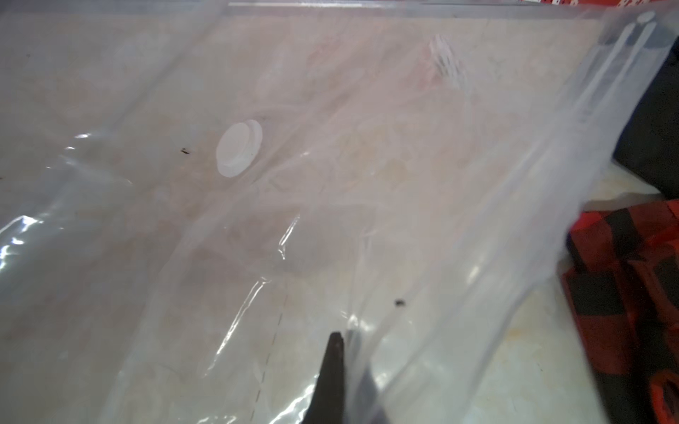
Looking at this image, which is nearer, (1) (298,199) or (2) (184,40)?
(1) (298,199)

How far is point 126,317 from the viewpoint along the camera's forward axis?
182 mm

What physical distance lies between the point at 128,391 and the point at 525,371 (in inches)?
12.13

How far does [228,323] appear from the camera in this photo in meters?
0.19

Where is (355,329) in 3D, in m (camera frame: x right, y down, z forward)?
(0.011, 0.092, 0.195)

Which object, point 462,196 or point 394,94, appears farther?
point 394,94

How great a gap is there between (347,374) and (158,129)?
264 millimetres

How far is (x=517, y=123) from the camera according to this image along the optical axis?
26.9 cm

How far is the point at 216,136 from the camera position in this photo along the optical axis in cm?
23.1

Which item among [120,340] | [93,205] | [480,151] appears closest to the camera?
[120,340]

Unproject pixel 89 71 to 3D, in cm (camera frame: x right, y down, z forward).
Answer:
(-25.3, -12.9, 23.7)

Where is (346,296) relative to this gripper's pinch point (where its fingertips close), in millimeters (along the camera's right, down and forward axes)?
(3, 18, 106)

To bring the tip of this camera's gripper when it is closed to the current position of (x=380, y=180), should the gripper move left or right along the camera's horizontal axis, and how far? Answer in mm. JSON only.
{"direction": "right", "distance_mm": 37}

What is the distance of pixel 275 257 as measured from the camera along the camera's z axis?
0.20 m

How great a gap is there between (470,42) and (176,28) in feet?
1.13

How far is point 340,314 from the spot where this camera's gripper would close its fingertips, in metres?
0.11

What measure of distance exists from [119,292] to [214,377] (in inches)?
3.88

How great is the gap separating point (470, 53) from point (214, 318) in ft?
1.25

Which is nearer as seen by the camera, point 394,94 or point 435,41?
point 394,94

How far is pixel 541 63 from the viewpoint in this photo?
300 mm

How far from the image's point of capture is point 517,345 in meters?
0.20

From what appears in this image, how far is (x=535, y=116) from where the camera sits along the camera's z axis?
27.4cm

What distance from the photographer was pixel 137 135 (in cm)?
22.4

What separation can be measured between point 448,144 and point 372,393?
0.23m

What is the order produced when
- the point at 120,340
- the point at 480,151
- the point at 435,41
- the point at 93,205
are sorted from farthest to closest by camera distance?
the point at 435,41 → the point at 480,151 → the point at 93,205 → the point at 120,340

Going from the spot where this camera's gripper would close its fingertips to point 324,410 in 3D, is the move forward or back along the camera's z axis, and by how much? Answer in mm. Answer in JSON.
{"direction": "back", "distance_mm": 36}

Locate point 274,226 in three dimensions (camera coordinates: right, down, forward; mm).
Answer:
(-60, 14, 212)
